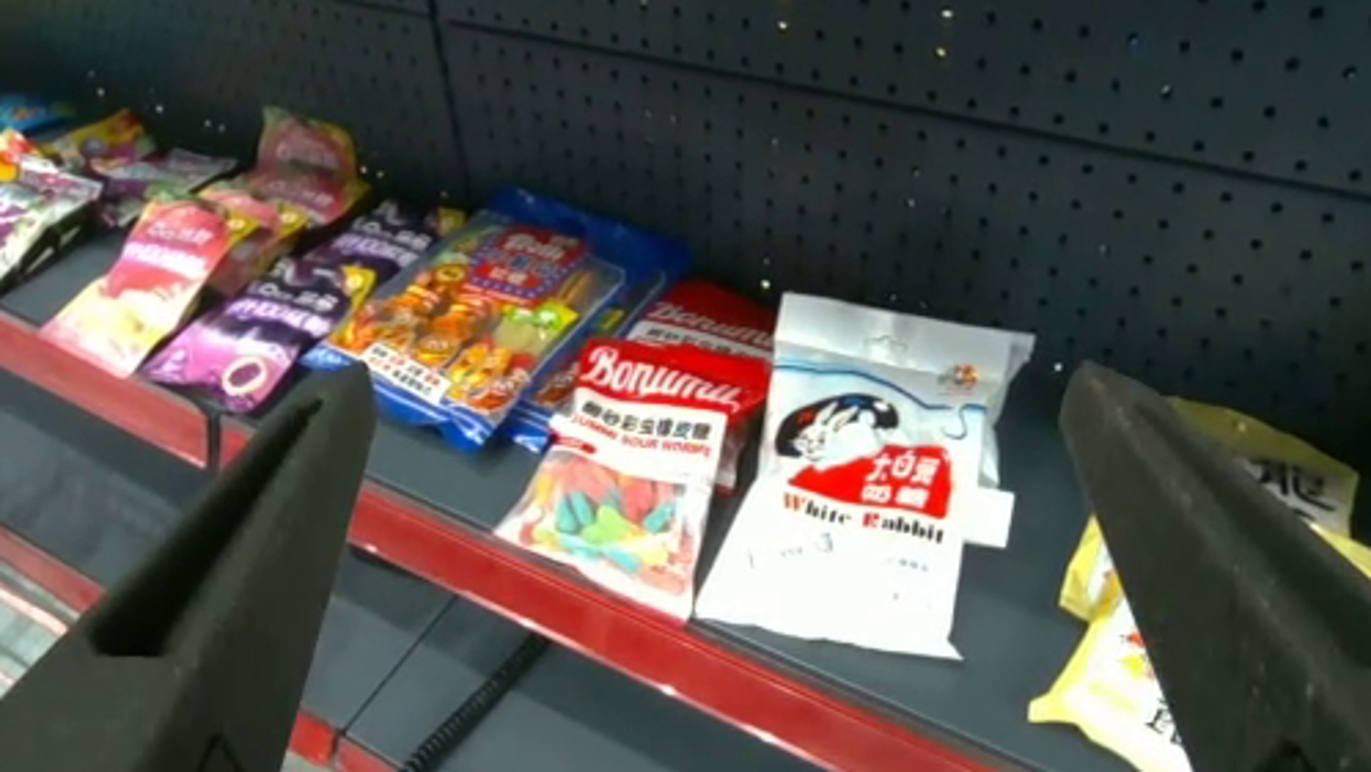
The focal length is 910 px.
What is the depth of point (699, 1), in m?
0.565
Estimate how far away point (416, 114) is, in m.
0.750
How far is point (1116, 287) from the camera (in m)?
0.563
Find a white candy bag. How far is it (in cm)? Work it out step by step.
Location: (872, 498)
Edge pixels: (759, 455), (1013, 504)
Size in pixels = sqrt((1013 - 759)**2 + (504 - 455)**2) = 259 px
Actual size ~ 14.3 cm
Distance from the camera = focal length * actual size / size in pixels = 910 * 14.3 / 259 = 50.2 cm
